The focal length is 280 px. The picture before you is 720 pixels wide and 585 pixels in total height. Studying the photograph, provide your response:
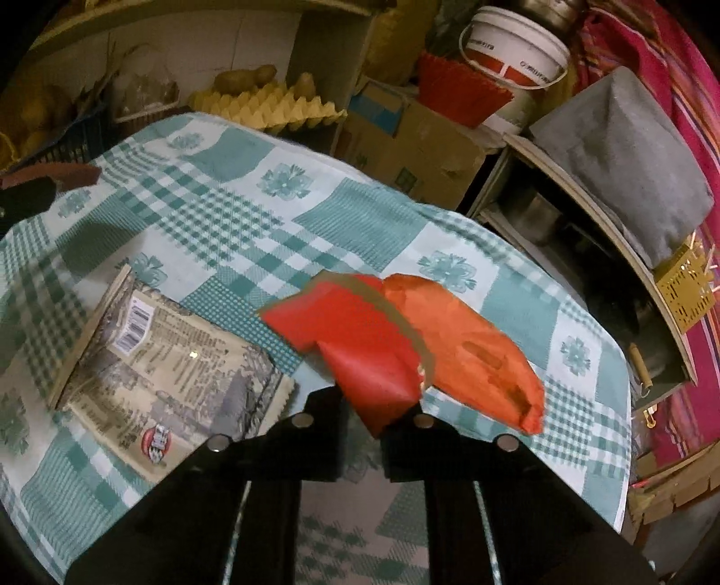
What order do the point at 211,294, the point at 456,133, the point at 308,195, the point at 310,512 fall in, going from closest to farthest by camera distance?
1. the point at 310,512
2. the point at 211,294
3. the point at 308,195
4. the point at 456,133

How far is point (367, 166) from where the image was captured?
0.60 metres

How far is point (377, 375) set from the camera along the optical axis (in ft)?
0.30

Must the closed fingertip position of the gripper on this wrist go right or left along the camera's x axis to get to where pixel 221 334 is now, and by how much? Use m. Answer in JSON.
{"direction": "left", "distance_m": 0.072}

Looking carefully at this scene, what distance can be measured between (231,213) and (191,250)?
4.9cm

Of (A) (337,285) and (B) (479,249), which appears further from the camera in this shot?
(B) (479,249)

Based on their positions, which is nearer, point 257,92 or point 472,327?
point 472,327

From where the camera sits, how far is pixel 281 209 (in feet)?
0.69

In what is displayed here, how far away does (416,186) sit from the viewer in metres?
0.53

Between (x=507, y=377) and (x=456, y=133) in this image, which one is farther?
(x=456, y=133)

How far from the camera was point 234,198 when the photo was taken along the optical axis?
0.20 meters

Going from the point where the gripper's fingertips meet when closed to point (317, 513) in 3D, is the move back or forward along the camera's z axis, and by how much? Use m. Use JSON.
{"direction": "back", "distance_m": 0.032}

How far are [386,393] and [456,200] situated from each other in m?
0.47

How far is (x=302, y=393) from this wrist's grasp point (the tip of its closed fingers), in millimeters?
34

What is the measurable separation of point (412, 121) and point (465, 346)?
19.28 inches

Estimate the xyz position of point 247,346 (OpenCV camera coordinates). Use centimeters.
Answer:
(-5.8, 2.6, 13.1)

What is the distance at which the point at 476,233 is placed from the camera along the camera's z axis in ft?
0.75

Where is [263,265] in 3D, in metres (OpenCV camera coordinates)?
(-0.064, -0.019, 0.172)

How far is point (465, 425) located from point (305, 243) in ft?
0.53

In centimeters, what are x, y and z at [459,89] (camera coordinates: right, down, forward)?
(20.1, -42.3, 42.6)

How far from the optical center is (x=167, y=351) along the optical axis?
4.47 inches

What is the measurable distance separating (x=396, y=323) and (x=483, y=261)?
0.15 metres

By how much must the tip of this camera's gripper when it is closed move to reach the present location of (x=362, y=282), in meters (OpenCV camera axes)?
(0.000, -0.043, 0.010)

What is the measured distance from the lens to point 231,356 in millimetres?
125

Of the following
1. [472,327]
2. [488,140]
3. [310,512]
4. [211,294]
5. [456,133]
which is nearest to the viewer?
[310,512]

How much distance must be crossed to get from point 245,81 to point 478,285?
0.65 meters

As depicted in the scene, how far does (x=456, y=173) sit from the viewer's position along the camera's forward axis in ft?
1.47
